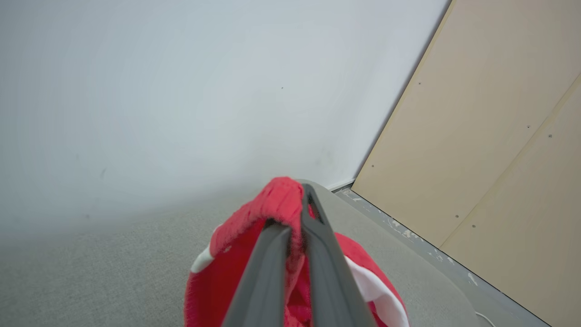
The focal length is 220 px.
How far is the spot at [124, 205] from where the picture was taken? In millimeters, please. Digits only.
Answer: 441
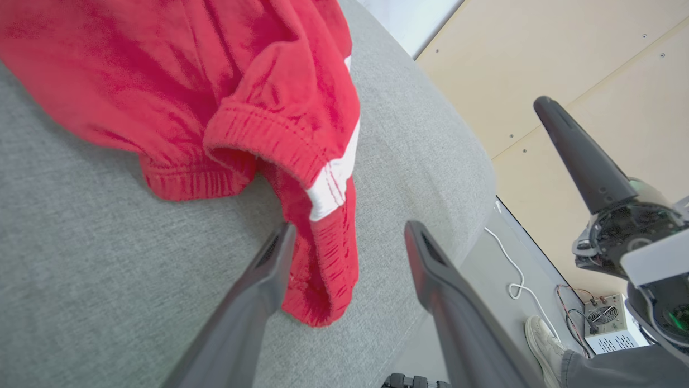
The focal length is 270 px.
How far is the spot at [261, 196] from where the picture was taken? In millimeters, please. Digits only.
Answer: 162
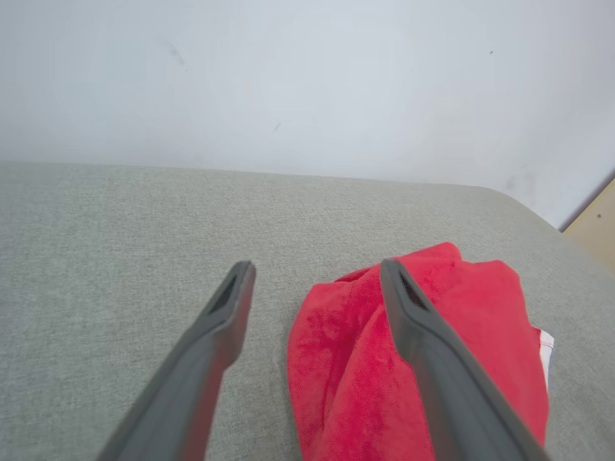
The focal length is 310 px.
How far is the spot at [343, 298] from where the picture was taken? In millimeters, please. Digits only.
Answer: 182
